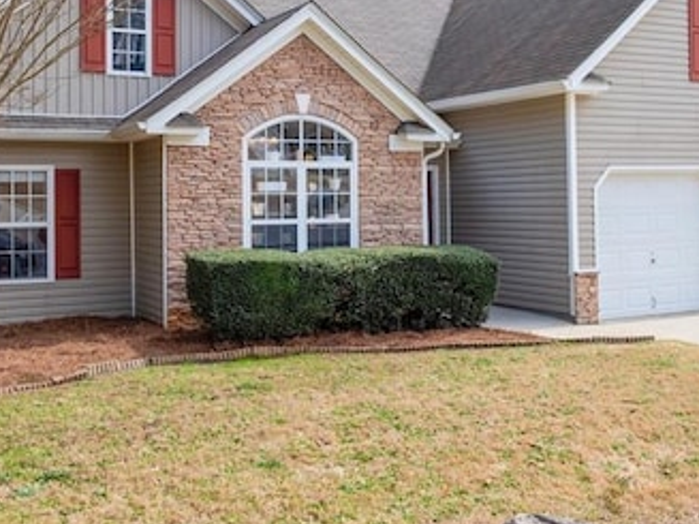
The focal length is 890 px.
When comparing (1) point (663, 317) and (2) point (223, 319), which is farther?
(1) point (663, 317)

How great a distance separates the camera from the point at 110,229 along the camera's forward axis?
14.4 metres

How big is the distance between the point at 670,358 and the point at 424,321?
10.8ft

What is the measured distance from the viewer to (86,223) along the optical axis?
46.6 ft

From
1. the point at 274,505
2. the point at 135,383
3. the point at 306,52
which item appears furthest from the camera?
the point at 306,52

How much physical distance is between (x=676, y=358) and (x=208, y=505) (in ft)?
21.6

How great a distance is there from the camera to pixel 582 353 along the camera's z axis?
36.4 feet

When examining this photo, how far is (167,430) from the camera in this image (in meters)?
7.76

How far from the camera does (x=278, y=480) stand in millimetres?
6928

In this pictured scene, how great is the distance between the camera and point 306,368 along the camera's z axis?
10.1m

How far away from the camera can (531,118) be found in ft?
48.6

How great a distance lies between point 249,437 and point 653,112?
10.1 metres

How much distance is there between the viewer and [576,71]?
13656mm

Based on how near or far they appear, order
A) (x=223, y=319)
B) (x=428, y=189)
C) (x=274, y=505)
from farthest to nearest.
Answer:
(x=428, y=189)
(x=223, y=319)
(x=274, y=505)

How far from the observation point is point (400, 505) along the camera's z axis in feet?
21.9

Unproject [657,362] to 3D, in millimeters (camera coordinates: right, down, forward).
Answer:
(3564, 1149, 10568)

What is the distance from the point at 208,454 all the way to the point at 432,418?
7.07ft

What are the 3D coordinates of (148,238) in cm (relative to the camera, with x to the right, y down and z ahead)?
(-307, -37, 1362)

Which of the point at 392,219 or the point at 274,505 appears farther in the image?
the point at 392,219

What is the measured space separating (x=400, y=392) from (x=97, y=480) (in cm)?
333

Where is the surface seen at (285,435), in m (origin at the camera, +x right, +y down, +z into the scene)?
(-0.55, 1.46, 7.76)

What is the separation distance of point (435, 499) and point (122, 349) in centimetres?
569

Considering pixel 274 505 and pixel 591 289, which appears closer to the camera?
pixel 274 505
